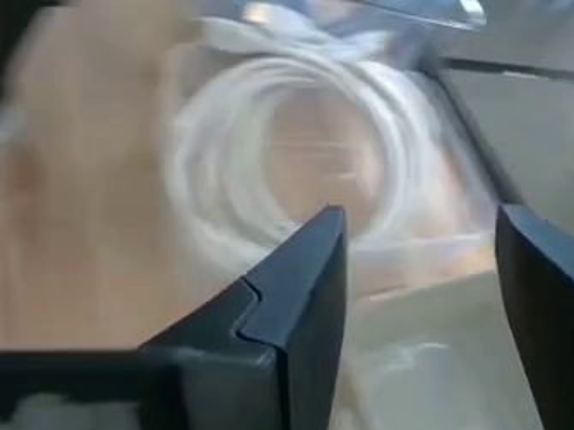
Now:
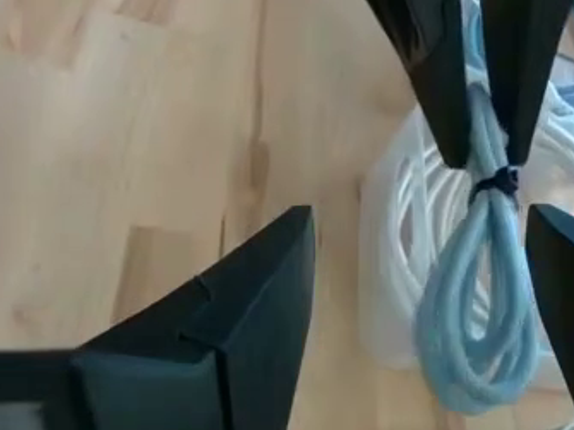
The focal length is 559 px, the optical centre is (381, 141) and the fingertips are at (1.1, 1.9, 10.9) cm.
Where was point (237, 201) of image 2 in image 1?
[10, 206]
